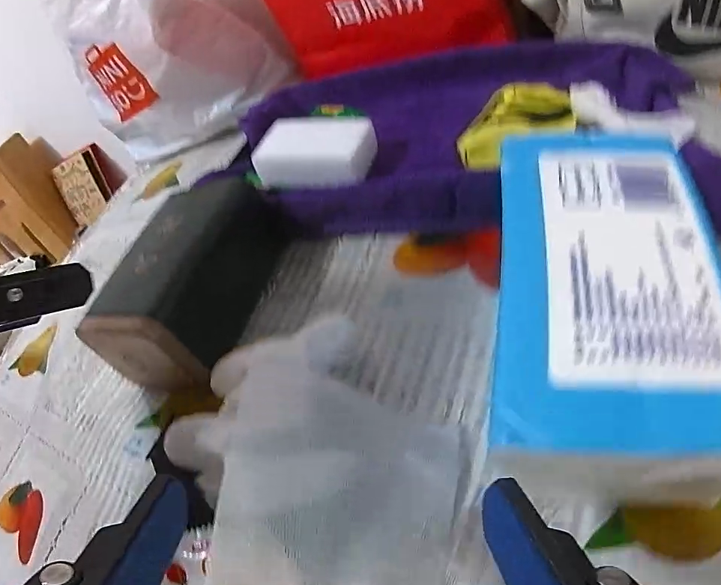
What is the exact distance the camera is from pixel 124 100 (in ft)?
1.471

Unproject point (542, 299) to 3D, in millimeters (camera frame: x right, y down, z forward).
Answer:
(60, 1, 143)

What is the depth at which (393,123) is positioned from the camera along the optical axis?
1.231 ft

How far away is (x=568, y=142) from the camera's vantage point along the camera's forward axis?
189 mm

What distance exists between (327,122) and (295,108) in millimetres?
115

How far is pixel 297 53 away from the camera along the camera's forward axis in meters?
0.462

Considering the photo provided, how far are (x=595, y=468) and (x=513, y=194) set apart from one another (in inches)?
4.42

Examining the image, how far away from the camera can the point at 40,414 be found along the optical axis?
292 mm

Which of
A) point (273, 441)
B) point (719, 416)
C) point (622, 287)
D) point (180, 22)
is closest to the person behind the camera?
point (719, 416)

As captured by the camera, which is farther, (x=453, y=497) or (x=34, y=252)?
(x=34, y=252)

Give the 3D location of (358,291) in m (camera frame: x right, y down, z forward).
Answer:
(-0.001, 0.000, 0.260)

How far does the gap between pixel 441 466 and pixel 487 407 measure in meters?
0.032

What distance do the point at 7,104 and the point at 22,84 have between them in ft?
0.320

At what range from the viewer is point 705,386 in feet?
0.339

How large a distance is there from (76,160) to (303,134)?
721mm

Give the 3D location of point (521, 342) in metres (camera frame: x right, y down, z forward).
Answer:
(0.050, 0.014, 0.136)

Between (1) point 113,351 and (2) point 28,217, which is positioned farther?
(2) point 28,217

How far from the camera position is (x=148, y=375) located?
0.815 ft

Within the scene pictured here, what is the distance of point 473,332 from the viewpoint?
0.214 m

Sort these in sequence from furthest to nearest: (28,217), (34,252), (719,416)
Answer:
(34,252) > (28,217) > (719,416)

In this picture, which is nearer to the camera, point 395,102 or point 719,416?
point 719,416

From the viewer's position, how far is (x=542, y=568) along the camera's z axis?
7.2 centimetres

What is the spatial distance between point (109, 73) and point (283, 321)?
15.20 inches
